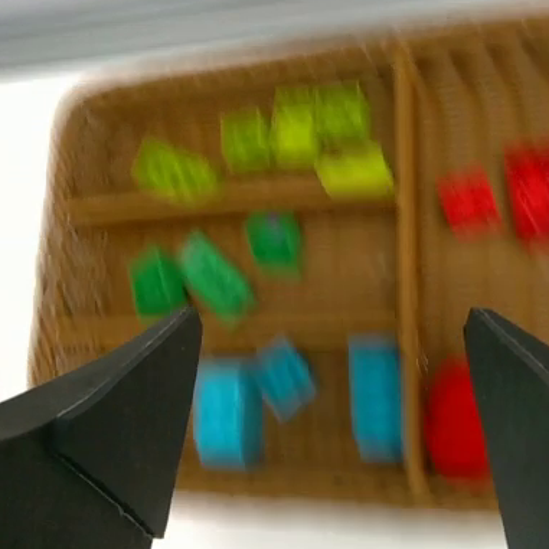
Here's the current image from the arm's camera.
Horizontally in the image, the red lego at <541, 209> is, relative to the green lego at <156, 281>, to the right.
Since the red lego at <541, 209> won't move, the wicker tray at <457, 91> must go to the right in the image to meet it.
In image terms, the vertical direction the wicker tray at <457, 91> must move to reach the red lego at <541, 209> is down.
In image terms, the vertical direction the wicker tray at <457, 91> must move to reach the green lego at <156, 281> is down.
